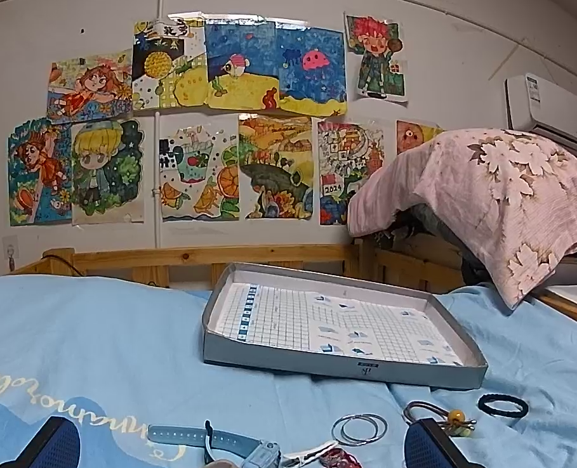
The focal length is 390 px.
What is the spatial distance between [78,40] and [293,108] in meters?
0.811

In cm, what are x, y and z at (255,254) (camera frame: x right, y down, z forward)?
(-10.9, 6.8, 129.2)

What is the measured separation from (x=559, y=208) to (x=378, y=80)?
92.4cm

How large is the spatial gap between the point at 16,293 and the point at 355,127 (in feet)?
4.051

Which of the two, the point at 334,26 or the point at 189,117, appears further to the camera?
the point at 334,26

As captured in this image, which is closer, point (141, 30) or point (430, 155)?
point (430, 155)

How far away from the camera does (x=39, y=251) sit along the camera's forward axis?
1158 mm

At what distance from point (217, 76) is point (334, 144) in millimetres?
472

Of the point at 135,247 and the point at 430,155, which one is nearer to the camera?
the point at 430,155

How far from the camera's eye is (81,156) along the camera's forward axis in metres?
1.174

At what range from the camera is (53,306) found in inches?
15.47

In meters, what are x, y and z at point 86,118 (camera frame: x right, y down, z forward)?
(-0.664, -0.424, 1.167)

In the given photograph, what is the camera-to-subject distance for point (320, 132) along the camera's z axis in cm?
136.2

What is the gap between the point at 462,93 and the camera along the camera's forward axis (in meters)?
1.495

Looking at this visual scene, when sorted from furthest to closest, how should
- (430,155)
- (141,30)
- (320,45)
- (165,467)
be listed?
(320,45) > (141,30) > (430,155) > (165,467)

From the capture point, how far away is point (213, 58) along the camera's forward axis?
1.254m

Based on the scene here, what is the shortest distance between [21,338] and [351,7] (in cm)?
154.6

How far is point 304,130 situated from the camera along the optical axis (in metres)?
1.348

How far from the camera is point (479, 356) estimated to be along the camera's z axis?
44.6 centimetres

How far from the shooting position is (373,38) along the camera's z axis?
4.545ft

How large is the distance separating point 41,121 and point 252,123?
28.95 inches

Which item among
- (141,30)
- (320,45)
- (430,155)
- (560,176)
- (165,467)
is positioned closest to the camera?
(165,467)

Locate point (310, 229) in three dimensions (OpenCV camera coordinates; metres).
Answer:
(0.076, -0.015, 1.381)
